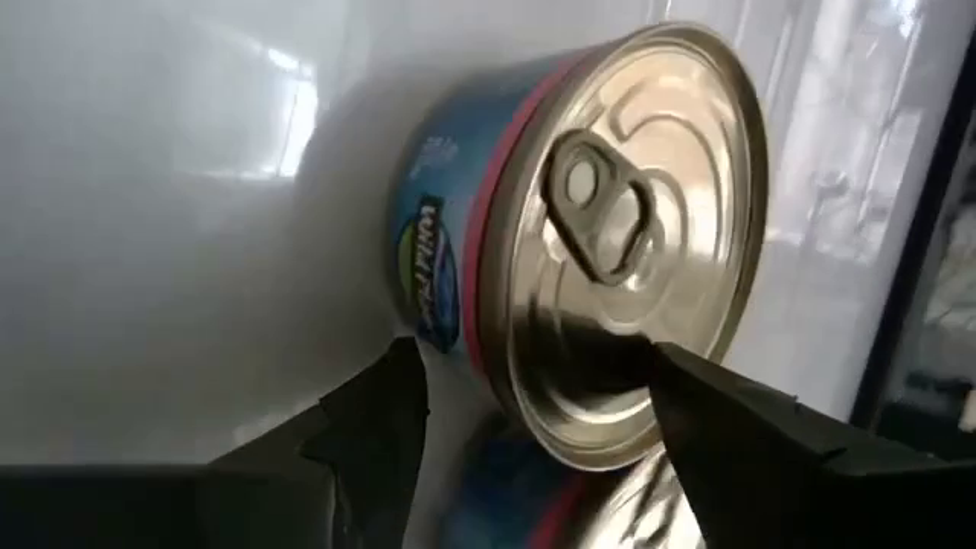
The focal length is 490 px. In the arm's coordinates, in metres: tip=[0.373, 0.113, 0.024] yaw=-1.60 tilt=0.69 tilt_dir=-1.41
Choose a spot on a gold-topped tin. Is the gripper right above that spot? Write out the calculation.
Gold-topped tin: pixel (612, 243)
Where the gripper would land: (543, 360)
Offset right in the picture ≈ -0.001 m
Offset up in the picture ≈ 0.029 m
Picture right, in the arm's axes = (cos(yaw), sin(yaw)) = (cos(-1.60), sin(-1.60)) = (-0.029, -1.000)
Picture up, in the arm's axes = (-sin(yaw), cos(yaw)) = (1.000, -0.029)
Move = offset right × picture right + offset up × picture up = -0.001 × (-0.029, -1.000) + 0.029 × (1.000, -0.029) = (0.029, 0.000) m
New position = tip + move = (0.373, 0.113) + (0.029, 0.000) = (0.402, 0.113) m
Length of the move = √(0.029² + 0.000²) = 0.029 m
Lined up (within 0.02 m)? 0.029 ≥ 0.02, so no
